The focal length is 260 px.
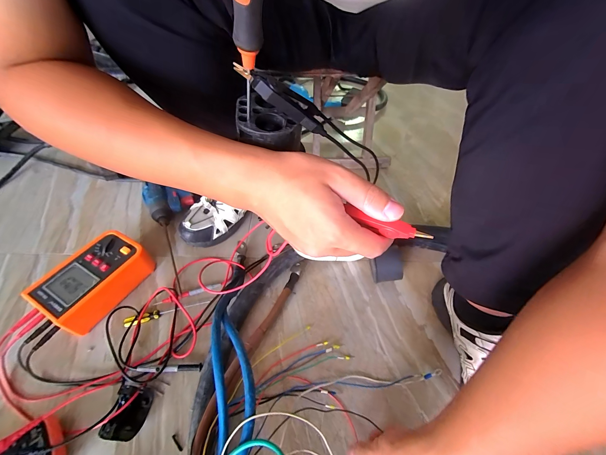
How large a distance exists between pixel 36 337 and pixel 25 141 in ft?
2.204

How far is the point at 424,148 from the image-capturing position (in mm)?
813

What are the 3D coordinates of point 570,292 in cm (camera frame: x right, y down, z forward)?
(17.5, 4.2, 16.7)

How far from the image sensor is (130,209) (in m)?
0.615

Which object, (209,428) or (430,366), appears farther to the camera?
(430,366)

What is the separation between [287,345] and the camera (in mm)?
421

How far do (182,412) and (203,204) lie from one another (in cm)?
36.0

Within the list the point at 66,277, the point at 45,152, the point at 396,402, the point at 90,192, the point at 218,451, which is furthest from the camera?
the point at 45,152

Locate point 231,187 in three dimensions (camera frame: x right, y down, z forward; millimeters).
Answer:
(-59, -33, 212)

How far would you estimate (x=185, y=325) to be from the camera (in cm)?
43.8

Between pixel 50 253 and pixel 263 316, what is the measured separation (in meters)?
0.473

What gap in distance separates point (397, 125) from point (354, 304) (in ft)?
2.319

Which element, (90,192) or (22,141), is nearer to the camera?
(90,192)

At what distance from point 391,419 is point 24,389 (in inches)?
21.13

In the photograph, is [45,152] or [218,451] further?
[45,152]

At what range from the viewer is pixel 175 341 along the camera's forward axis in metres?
0.418

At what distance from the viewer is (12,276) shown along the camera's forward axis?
1.627 feet

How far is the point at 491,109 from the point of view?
0.645 ft

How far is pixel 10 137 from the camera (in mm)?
726

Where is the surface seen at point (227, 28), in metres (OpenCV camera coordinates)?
(-0.071, -0.186, 0.240)

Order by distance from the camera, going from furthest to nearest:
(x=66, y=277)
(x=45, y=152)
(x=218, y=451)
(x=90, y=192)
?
(x=45, y=152) → (x=90, y=192) → (x=66, y=277) → (x=218, y=451)

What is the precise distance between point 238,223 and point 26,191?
0.582 metres

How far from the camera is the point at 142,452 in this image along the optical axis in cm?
33.4
